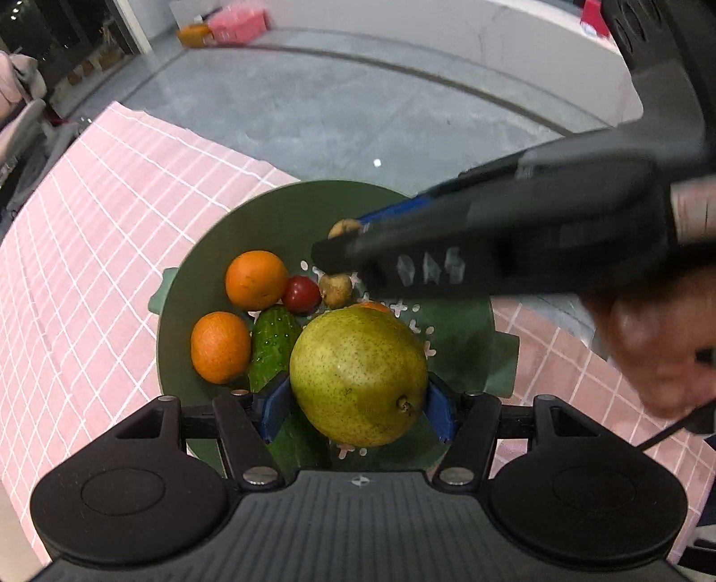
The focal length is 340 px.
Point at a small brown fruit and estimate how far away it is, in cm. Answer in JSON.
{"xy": [336, 290], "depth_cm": 22.7}
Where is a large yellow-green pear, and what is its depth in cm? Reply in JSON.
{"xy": [358, 376], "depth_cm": 11.4}
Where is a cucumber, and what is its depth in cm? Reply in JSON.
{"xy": [274, 345], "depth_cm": 19.0}
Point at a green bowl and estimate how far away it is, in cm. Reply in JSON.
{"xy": [269, 202], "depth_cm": 19.9}
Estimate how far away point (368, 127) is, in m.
0.886
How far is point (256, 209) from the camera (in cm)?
20.0
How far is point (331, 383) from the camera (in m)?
0.116
